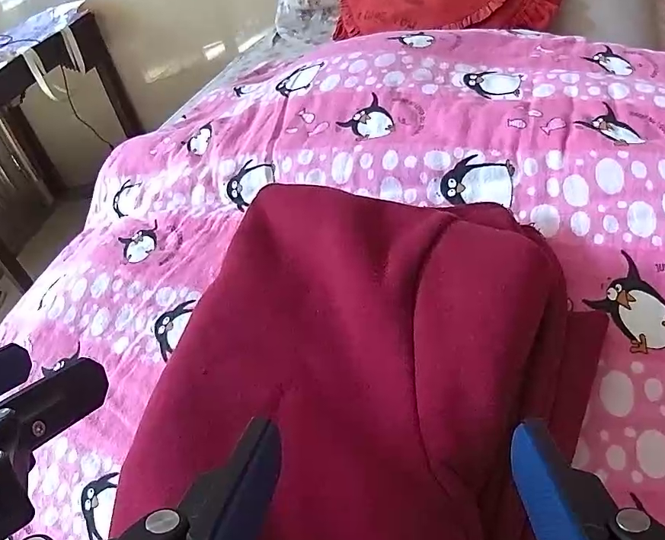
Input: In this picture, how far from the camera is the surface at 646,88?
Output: 288mm
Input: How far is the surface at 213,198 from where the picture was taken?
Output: 414mm
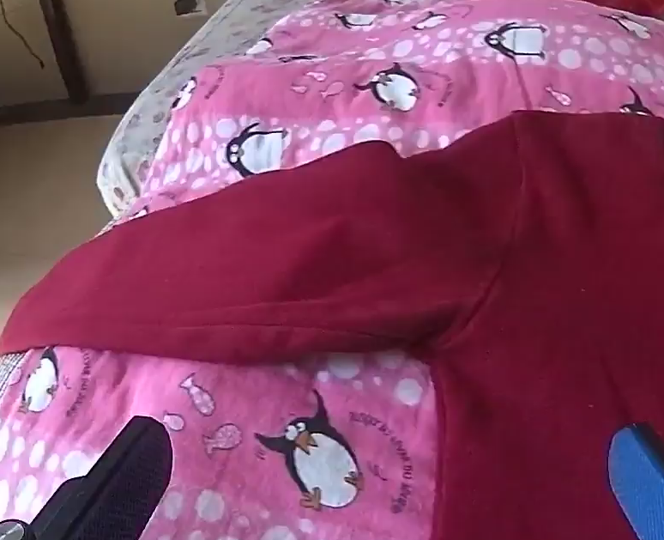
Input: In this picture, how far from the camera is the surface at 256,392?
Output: 260mm
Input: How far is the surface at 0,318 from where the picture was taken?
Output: 1072mm
